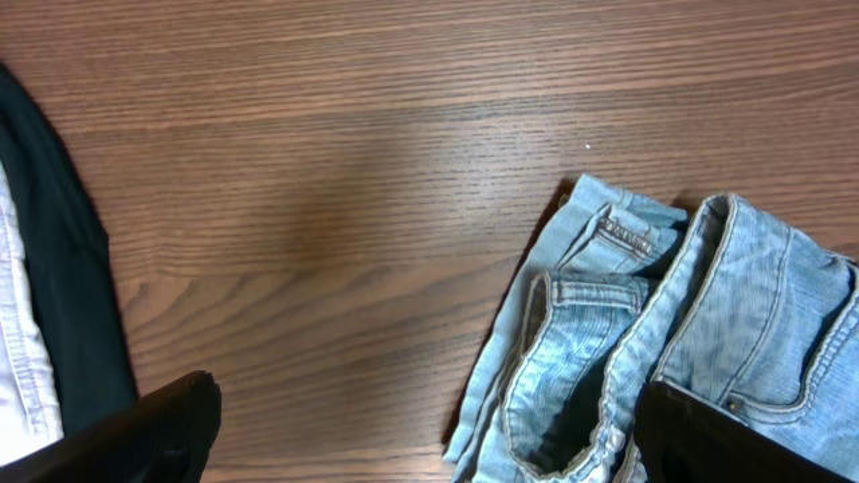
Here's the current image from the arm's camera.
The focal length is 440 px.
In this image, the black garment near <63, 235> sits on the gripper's left.
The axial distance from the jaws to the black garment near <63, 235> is 15.4 centimetres.
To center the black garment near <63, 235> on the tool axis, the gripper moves 21.2 centimetres left and 3.4 centimetres down.
